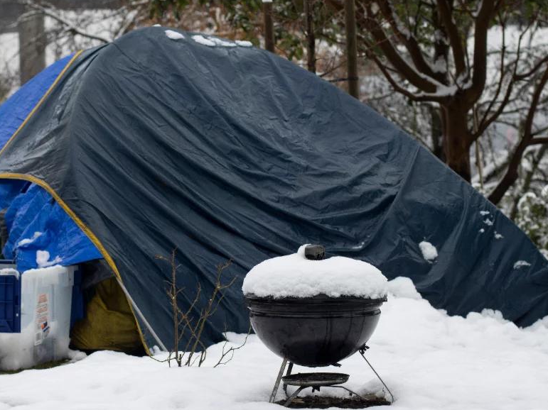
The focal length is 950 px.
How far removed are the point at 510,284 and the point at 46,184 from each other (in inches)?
140

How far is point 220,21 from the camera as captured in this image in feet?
57.9

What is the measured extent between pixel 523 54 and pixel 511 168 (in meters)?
5.79

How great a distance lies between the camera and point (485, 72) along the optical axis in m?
11.1

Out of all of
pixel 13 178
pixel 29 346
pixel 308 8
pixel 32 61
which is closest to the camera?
pixel 29 346

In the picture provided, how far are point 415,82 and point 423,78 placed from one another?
4.5 inches

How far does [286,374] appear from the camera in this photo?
5.08 metres

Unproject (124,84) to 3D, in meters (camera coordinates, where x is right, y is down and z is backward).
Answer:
(-1.13, -0.91, -7.13)

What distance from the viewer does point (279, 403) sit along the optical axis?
4.72 metres

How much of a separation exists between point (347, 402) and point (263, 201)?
2.47m

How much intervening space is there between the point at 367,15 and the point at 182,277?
5.93m

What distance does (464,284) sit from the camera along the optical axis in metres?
7.28

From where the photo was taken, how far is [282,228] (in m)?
7.04

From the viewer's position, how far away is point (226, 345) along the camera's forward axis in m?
6.24

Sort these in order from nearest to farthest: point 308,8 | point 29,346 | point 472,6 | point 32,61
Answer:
point 29,346, point 308,8, point 472,6, point 32,61

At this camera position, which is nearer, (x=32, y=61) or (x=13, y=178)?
(x=13, y=178)

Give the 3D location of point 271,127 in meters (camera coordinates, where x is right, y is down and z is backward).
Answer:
(-0.02, -0.61, -7.48)

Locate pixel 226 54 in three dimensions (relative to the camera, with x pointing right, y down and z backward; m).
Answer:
(-0.39, -1.23, -7.81)

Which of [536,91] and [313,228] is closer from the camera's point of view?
[313,228]

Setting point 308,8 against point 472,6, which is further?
point 472,6

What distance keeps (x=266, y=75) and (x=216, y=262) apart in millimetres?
1940

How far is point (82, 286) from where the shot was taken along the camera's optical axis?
20.6ft

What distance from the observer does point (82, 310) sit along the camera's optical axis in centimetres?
626
